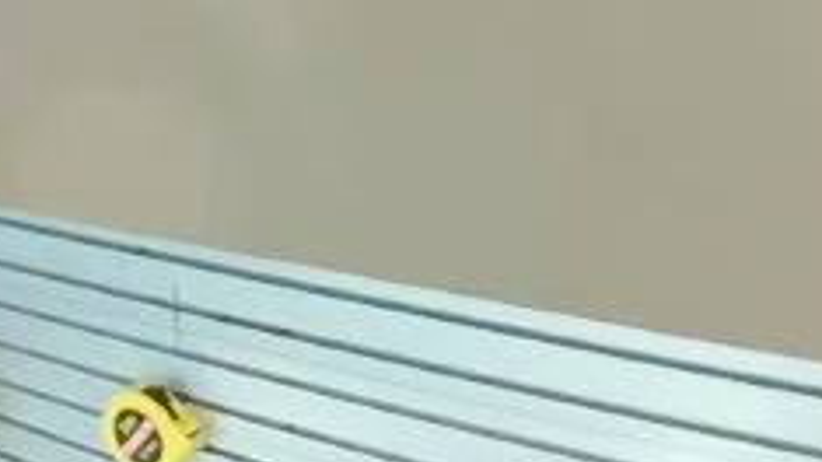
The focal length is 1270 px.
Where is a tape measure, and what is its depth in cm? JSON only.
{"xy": [155, 425], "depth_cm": 75.3}
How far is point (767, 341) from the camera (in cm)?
40.0
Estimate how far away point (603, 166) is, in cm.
41.9
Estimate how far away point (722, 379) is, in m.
0.556
